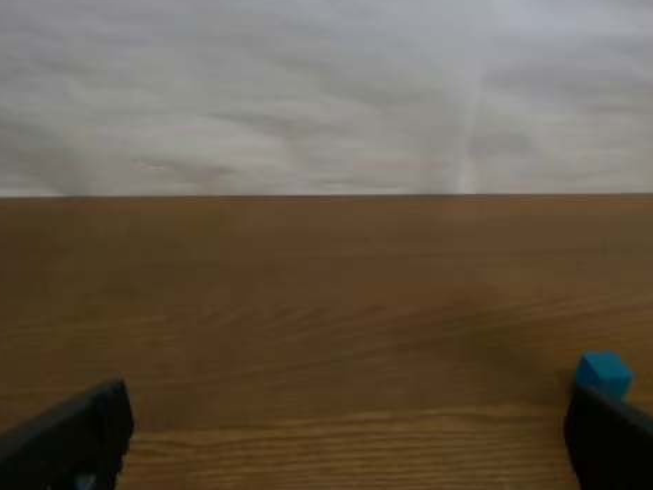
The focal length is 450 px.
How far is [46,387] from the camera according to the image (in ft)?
1.080

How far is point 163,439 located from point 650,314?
44.0 cm

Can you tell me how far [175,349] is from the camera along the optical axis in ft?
1.204

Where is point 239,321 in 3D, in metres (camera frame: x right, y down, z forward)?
(-0.076, 0.067, 0.399)

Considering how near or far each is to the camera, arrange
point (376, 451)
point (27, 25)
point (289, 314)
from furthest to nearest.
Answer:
point (27, 25) > point (289, 314) > point (376, 451)

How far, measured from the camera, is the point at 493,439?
0.976 ft

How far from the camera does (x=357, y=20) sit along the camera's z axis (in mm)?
544

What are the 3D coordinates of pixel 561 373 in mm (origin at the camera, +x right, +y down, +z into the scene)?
(187, 102, 351)

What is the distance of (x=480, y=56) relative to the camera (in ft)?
1.892

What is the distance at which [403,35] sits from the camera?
557 mm

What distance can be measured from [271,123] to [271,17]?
0.416 ft

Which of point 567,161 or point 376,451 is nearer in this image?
point 376,451

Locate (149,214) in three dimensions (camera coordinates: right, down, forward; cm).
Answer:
(-22.4, -3.9, 58.3)

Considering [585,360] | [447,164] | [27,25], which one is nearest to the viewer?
[585,360]

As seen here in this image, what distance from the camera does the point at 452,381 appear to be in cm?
34.2

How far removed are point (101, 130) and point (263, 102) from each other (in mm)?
208

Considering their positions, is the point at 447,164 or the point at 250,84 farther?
the point at 447,164

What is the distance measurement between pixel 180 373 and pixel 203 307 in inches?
3.25

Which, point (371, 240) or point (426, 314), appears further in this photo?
point (371, 240)

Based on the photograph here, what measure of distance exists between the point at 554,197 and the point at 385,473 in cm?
55.0

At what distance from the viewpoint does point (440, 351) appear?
1.220 ft

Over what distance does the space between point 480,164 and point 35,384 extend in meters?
0.585

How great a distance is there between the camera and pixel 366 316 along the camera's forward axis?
1.351 feet
